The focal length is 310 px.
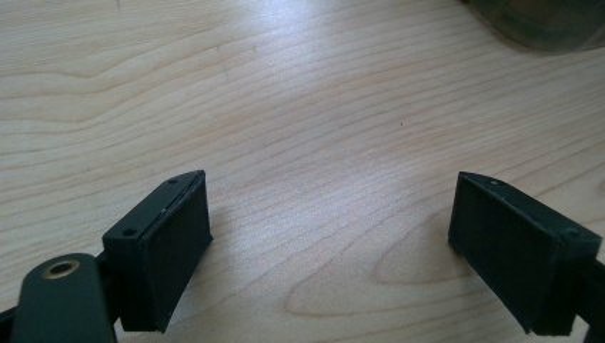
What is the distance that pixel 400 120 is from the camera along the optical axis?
125 mm

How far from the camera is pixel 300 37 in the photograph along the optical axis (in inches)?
5.85

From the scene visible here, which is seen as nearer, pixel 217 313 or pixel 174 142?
pixel 217 313

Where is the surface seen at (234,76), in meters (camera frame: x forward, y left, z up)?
(0.136, 0.030, 0.042)

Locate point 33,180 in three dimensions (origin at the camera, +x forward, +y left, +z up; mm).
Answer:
(112, 98, -3)

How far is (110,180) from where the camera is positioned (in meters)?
0.112

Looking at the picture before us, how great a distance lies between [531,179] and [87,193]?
6.32 inches

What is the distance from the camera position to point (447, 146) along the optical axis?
119 millimetres

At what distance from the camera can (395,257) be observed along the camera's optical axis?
9.9 centimetres

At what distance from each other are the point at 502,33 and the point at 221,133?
0.467ft

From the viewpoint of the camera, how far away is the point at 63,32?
0.151 meters

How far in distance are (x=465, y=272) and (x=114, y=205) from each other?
11.9cm

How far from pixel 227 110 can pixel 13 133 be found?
8.4 centimetres

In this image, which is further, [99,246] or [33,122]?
[33,122]

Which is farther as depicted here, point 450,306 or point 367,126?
point 367,126

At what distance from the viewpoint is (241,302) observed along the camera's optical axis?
0.304 ft

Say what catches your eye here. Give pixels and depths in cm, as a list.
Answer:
- box [542,25]: 14.0 cm

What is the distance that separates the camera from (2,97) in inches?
5.14
